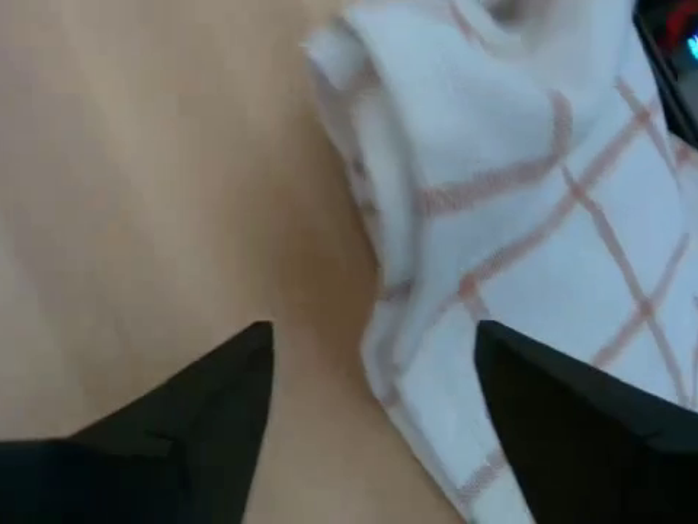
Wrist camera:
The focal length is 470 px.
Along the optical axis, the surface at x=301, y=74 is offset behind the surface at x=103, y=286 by 54 mm.
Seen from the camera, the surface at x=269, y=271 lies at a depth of 162 mm.
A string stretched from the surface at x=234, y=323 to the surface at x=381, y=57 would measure 91 mm.
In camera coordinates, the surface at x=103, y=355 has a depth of 132 mm.
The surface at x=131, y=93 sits 155 mm from the camera.
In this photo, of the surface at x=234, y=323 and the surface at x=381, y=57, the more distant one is the surface at x=234, y=323.
